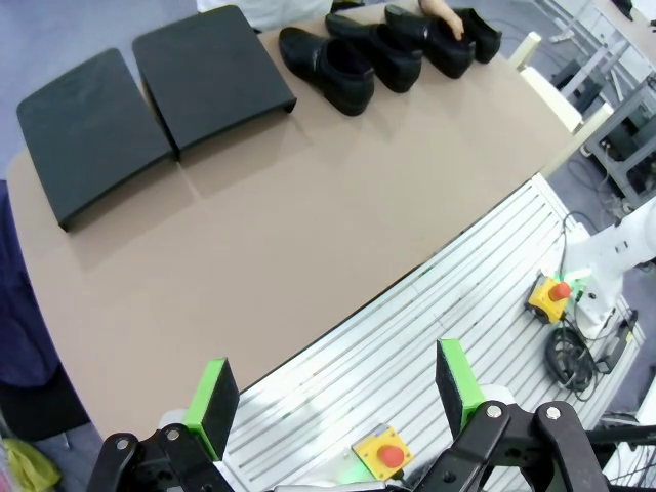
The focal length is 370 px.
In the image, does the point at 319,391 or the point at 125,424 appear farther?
the point at 319,391

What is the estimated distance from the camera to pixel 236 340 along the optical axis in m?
0.51

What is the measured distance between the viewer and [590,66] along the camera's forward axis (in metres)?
1.68

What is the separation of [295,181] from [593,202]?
2.21m

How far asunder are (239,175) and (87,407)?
1.438ft

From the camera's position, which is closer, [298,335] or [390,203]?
[298,335]

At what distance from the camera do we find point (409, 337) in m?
0.70

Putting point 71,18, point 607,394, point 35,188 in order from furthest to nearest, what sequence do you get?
point 71,18 > point 607,394 > point 35,188

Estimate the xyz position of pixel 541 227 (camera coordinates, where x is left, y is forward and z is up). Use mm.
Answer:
(-541, 846, 64)

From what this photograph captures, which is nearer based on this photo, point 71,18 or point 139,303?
point 139,303

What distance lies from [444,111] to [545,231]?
16.26 inches

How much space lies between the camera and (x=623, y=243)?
0.61 m

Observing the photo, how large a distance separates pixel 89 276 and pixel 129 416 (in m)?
0.22

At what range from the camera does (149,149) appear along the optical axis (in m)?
0.50

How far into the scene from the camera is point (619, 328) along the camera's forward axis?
0.77 m

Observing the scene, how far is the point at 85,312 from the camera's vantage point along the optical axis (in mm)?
474

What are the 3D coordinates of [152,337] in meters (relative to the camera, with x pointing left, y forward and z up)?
(0.255, 0.484, -0.123)

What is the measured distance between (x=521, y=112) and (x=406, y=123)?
1.128 feet

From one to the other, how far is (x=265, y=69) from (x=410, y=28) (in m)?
0.40

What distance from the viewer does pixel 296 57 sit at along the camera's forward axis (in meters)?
0.66

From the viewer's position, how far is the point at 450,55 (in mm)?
720

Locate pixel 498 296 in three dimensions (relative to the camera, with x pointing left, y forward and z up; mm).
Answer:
(-371, 759, -98)

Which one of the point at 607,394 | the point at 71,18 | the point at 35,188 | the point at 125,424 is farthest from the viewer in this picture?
the point at 71,18
